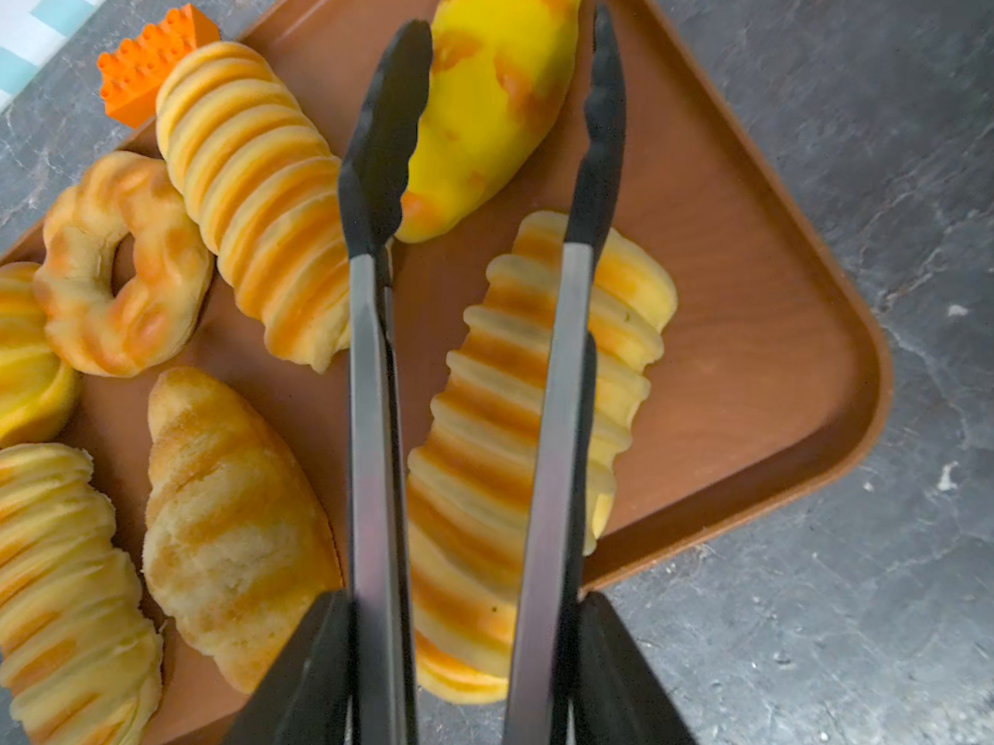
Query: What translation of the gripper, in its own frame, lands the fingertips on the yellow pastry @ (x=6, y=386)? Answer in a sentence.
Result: Move the gripper 21.8 cm to the left, 4.9 cm down and 15.6 cm forward.
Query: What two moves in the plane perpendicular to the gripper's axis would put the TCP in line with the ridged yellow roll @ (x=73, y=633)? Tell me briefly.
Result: Go 16.1 cm to the left and 11.7 cm down.
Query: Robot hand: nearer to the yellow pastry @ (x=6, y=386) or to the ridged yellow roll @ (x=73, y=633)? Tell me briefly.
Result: The ridged yellow roll — that one's closer.
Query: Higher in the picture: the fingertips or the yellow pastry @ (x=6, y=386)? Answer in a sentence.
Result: In the picture, the yellow pastry @ (x=6, y=386) appears higher than the fingertips.
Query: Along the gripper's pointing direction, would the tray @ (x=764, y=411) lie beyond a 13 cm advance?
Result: no
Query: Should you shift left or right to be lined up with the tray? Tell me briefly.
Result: I'm going with right.
